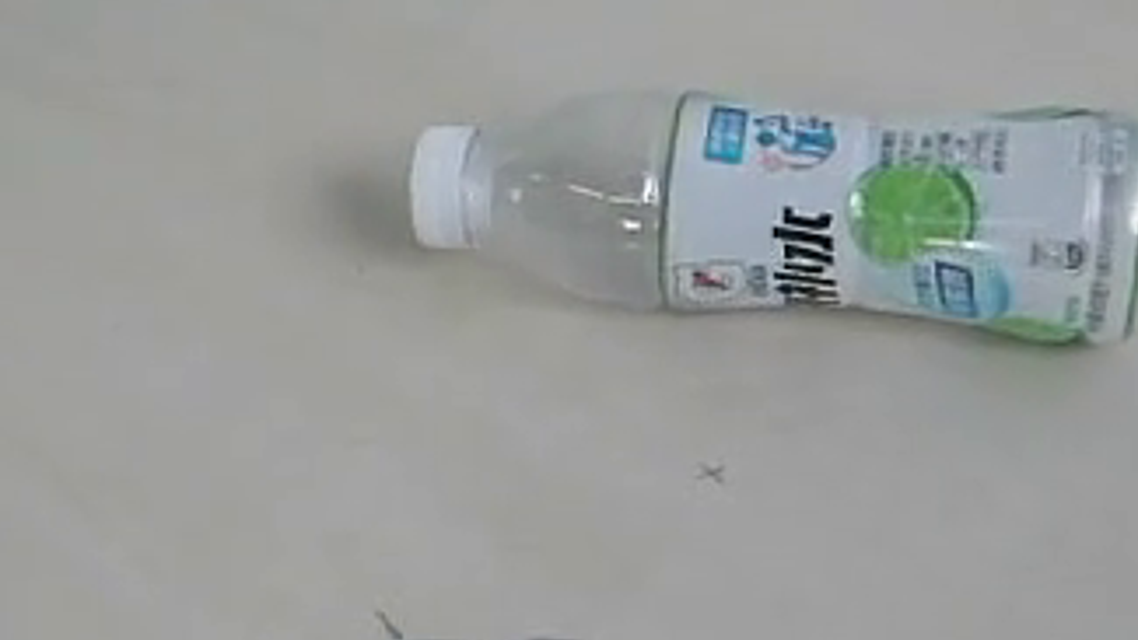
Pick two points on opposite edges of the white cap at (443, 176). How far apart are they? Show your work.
Physical size ≈ 3.9 cm
Edges: (441, 247), (445, 128)
Apparent size = √((445 - 441)² + (247 - 128)²) = 119 px
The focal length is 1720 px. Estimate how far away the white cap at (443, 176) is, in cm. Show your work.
Depth = focal length × physical size / apparent size = 1720 × 3.9 / 119 = 56.4 cm
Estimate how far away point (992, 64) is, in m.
0.65
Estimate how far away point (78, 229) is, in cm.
63.0
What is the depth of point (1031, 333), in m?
0.52
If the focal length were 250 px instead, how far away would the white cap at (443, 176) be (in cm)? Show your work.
Depth = focal length × physical size / apparent size = 250 × 3.9 / 119 = 8.2 cm
